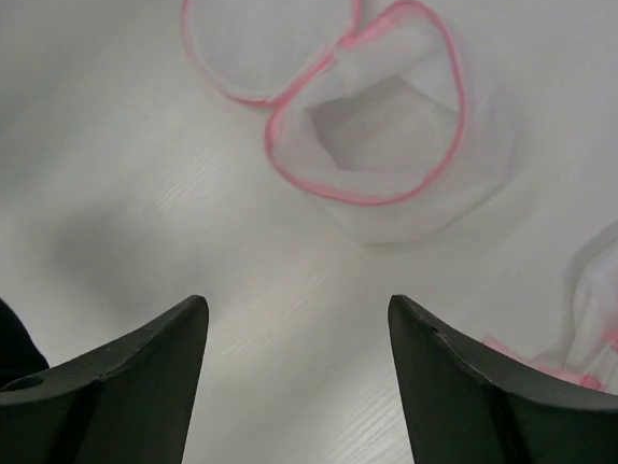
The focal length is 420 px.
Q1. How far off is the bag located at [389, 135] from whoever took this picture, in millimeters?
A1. 363

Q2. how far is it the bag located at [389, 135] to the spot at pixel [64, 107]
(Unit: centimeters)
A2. 31.8

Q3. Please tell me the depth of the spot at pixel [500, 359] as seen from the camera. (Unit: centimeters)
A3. 8.8

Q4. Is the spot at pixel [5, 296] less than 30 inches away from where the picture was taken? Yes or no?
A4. Yes

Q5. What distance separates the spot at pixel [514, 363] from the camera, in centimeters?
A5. 8.6

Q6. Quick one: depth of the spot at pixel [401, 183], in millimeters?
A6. 349

